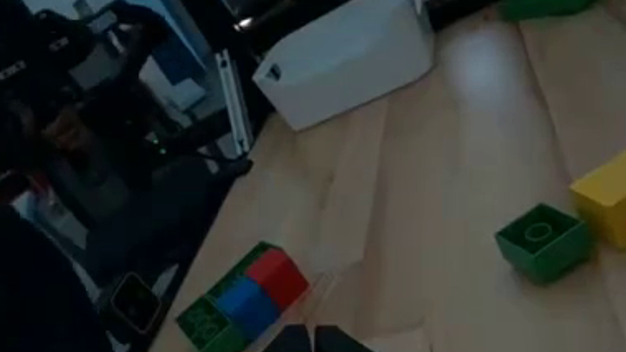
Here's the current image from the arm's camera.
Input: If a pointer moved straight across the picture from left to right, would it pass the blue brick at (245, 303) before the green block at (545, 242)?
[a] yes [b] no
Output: [a] yes
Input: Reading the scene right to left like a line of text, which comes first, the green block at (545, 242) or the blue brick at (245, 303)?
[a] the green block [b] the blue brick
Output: [a] the green block
